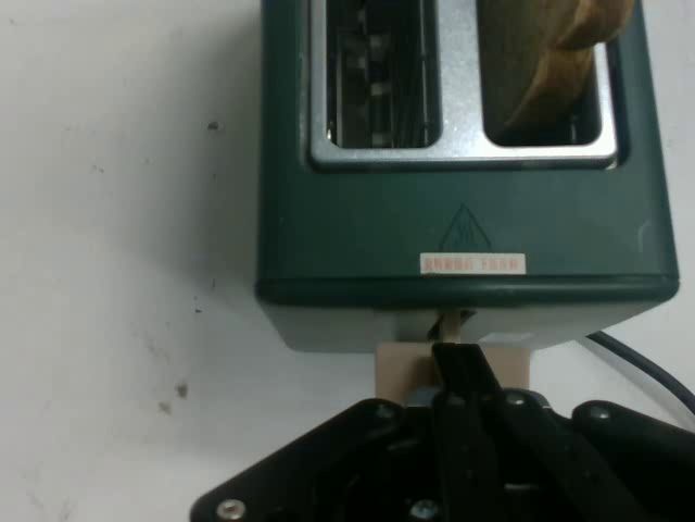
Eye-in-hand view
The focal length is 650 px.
### How far does the spot at (5, 143) lie from the point of view of this shot? Roughly is fine.
0.37 metres

### What's the distance between the spot at (336, 395) and the spot at (468, 225)? Roughly is fine.
0.17 metres

### Does the spot at (658, 365) lie farther from the camera than the spot at (468, 225)?
Yes

### Camera distance of the spot at (515, 211)? Roughly is fine.
0.20 metres

### distance from camera to the spot at (620, 299)? Roughly is fine.
0.20 metres

